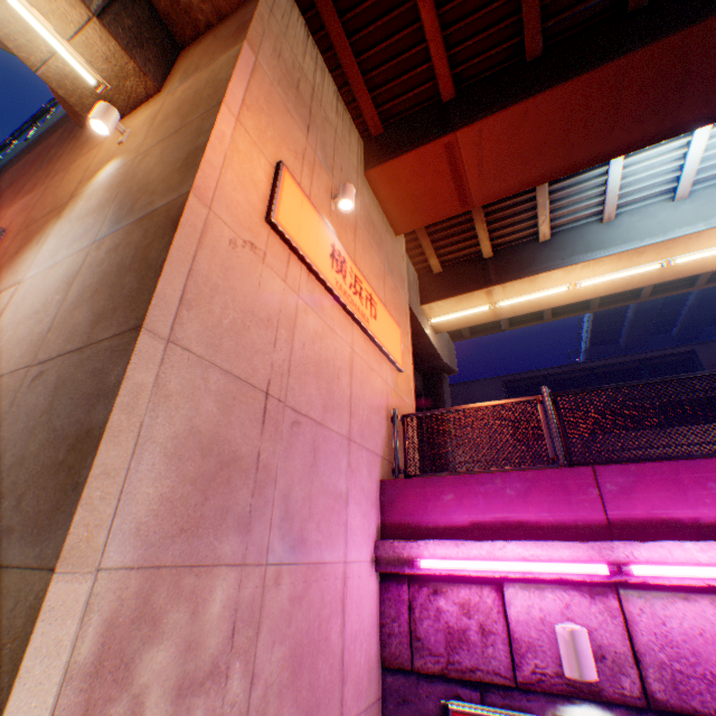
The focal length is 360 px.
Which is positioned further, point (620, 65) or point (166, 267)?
point (620, 65)

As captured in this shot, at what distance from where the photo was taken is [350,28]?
742cm

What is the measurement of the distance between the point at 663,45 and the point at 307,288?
7.53m

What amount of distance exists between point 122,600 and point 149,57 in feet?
23.7

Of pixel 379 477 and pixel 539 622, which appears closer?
pixel 539 622

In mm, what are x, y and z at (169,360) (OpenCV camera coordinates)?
(-1435, 21, 2725)

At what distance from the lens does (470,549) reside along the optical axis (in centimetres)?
458

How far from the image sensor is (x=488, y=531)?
4.76 m

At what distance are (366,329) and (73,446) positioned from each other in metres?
4.59

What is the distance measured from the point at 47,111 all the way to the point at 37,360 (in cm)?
1294

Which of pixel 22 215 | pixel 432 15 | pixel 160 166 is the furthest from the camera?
pixel 432 15

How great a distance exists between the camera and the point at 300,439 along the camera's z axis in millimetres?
4039

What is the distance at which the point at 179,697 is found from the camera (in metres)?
2.30

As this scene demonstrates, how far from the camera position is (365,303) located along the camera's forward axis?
21.3ft

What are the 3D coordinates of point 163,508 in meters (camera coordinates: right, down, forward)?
(-1.33, 1.03, 2.45)

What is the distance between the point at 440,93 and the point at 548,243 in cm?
601

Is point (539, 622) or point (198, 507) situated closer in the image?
point (198, 507)

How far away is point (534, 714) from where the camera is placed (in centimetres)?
381

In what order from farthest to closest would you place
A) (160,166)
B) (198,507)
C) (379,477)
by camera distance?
(379,477), (160,166), (198,507)

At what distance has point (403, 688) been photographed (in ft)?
14.5

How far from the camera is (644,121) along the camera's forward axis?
7242 mm

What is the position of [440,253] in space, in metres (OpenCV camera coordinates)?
(2.92, -3.71, 12.71)

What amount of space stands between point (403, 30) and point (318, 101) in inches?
105
